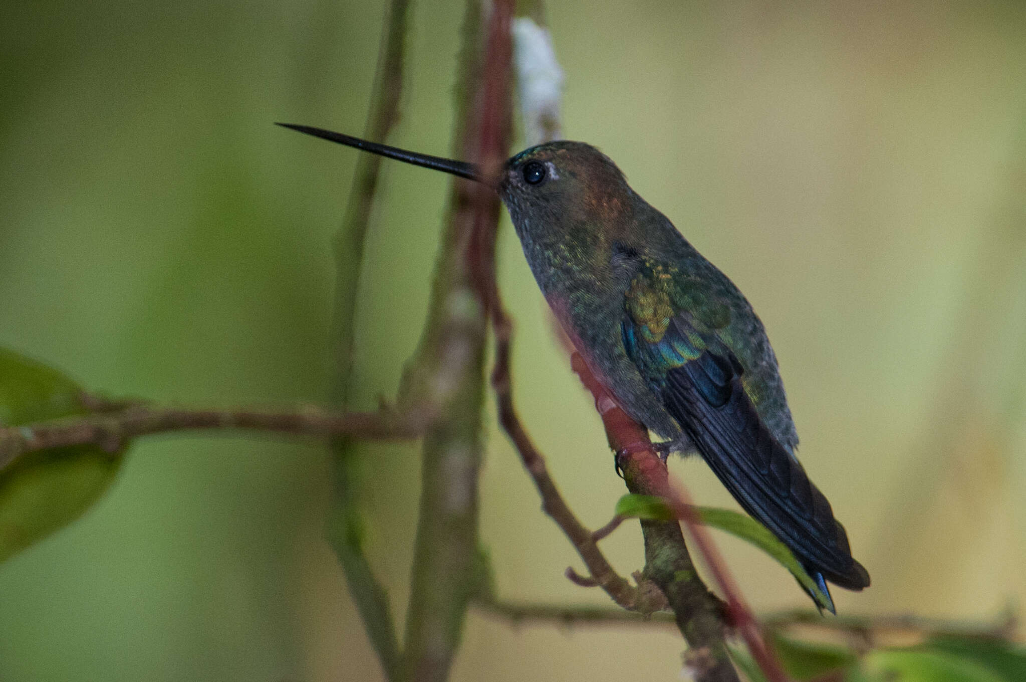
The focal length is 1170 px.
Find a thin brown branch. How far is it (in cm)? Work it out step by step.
Position in the image: (543, 477)
Opposite edges: (494, 292), (629, 609)
Span in the image = sqrt((629 - 494)^2 + (609 - 292)^2) = 345 px
Real span: about 5.6 cm
Depth = focal length * real span / span in the image = 1170 * 5.6 / 345 = 19.0 cm
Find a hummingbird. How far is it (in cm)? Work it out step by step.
Position in the image: (661, 337)
Opposite edges: (287, 123), (866, 583)
Span in the image = sqrt((866 - 287)^2 + (583 - 123)^2) = 739 px
Real span: about 12.7 cm
Depth = focal length * real span / span in the image = 1170 * 12.7 / 739 = 20.1 cm
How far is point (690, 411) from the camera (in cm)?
19.2
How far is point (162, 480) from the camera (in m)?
0.278
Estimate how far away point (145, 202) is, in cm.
28.0
